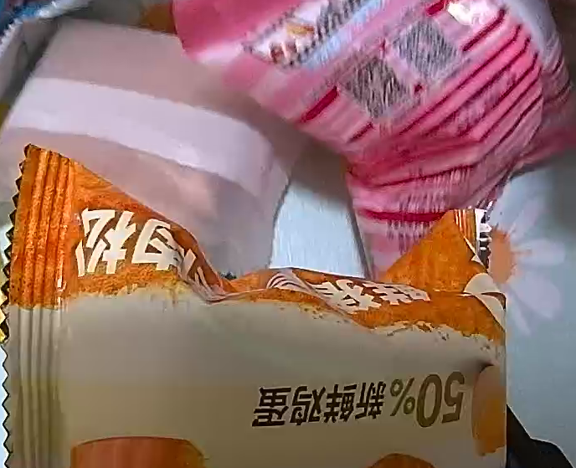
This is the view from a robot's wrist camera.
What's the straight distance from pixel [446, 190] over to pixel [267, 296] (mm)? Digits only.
80
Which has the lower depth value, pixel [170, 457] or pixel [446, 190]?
pixel [170, 457]
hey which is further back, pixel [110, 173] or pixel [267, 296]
pixel [110, 173]
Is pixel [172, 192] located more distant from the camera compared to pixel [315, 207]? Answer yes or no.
No.
